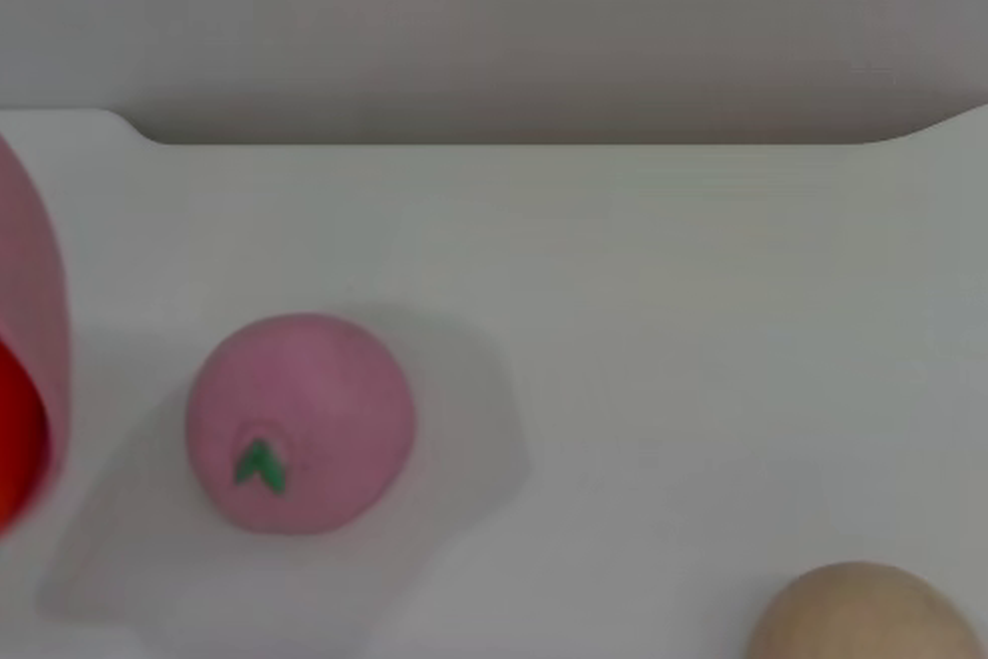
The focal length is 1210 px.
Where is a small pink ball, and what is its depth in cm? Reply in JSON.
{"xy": [302, 410], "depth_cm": 35.5}
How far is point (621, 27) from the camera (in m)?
0.459
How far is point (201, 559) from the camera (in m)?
0.375
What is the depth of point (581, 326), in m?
0.410
